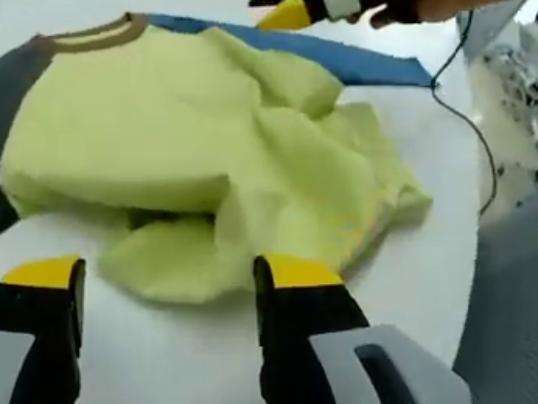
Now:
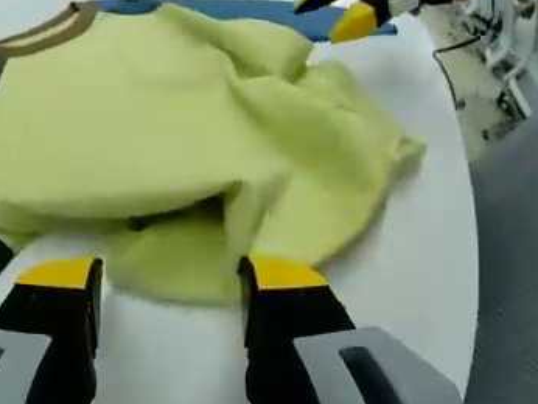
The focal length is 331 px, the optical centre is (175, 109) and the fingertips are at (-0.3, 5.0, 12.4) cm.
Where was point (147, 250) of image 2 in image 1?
[136, 249]
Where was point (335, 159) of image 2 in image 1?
[331, 193]
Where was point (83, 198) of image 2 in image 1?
[93, 181]
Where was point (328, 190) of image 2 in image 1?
[319, 222]
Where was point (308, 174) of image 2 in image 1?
[303, 204]
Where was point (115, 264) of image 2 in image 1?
[104, 259]
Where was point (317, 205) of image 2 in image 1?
[305, 234]
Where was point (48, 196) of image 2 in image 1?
[60, 175]
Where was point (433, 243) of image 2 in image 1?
[418, 296]
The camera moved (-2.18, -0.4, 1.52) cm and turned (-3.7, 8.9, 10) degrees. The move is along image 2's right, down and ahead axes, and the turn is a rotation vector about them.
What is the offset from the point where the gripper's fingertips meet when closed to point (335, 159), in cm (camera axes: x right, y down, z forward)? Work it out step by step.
Match in image 1: (331, 193)
Lens distortion: noticeable, but triangulation still works here
Without the rotation = (331, 193) rotated by (3.7, -8.9, -10) degrees = (280, 144)
Shift in x = 280 - 335 = -55 px
Pixels from centre = 280 - 175 = 105 px
Depth = (focal length × move right - pixels from centre × move ahead) / shift = (331 × (-2.18) - 105 × 1.52) / (-55) = (-721.58 - 159.6) / (-55) = -881.18 / (-55) = 16.0 cm
Right of the camera ≈ 8.5 cm
Down from the camera ≈ 2.7 cm
From the fingertips = (right, down, depth) - fingertips = (8.5, 2.7, 16.0) - (-0.3, 5.0, 12.4) = (8.8, -2.3, 3.6) cm
Would closing now pinch that exact spot? no
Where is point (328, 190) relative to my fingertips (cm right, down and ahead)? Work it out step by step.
Match in image 1: (319, 222)
Lens distortion: noticeable, but triangulation still works here
Without the rotation = (319, 222) rotated by (3.7, -8.9, -10) degrees = (274, 173)
Shift in x = 274 - 328 = -54 px
Pixels from centre = 274 - 175 = 99 px
Depth = (focal length × move right - pixels from centre × move ahead) / shift = (331 × (-2.18) - 99 × 1.52) / (-54) = (-721.58 - 150.48) / (-54) = -872.06 / (-54) = 16.1 cm
Right of the camera ≈ 8.3 cm
Down from the camera ≈ 4.4 cm
From the fingertips = (right, down, depth) - fingertips = (8.3, 4.4, 16.1) - (-0.3, 5.0, 12.4) = (8.6, -0.6, 3.7) cm
Would closing now pinch that exact spot? no
